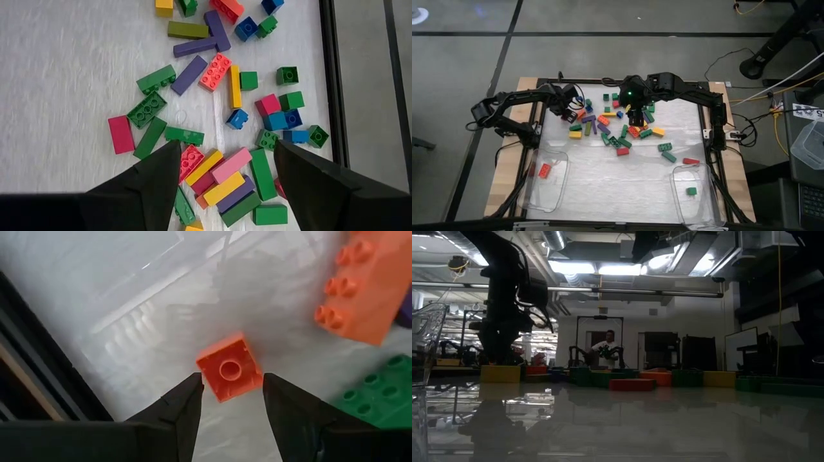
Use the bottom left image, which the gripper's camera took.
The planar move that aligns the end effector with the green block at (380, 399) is 0.089 m right and 0.012 m down.
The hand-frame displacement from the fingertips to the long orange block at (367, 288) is 0.065 m right, 0.049 m up and 0.004 m forward.
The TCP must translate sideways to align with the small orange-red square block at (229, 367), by 0.003 m right.
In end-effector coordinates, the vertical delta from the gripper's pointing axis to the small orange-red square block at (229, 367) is 0.002 m up.
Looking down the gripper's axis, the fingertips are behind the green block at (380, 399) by 0.006 m.
